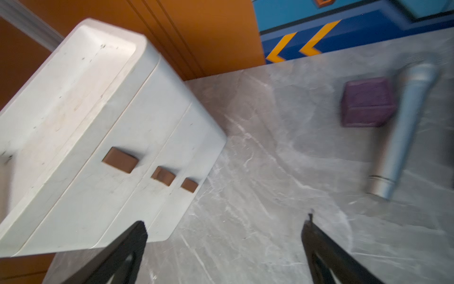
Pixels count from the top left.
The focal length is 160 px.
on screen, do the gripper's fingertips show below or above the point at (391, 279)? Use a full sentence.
In the photo, the gripper's fingertips are above the point at (391, 279).
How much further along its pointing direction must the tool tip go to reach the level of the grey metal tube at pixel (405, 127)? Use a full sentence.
The approach-axis offset between the TCP and the grey metal tube at pixel (405, 127) is 15.5 centimetres.
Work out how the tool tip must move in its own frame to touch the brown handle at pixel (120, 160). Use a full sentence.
You'd move 13.0 centimetres to the left, 2.3 centimetres down and 10.5 centimetres forward.
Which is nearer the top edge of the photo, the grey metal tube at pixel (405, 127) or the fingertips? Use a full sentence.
The grey metal tube at pixel (405, 127) is nearer the top of the photo than the fingertips.
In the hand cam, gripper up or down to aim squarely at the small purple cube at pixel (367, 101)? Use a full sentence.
To point straight at the small purple cube at pixel (367, 101), the robot's hand shifts in its camera picture up.
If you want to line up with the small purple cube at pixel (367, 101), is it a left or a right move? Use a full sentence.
Horizontally, the small purple cube at pixel (367, 101) is offset from the gripper to the right.
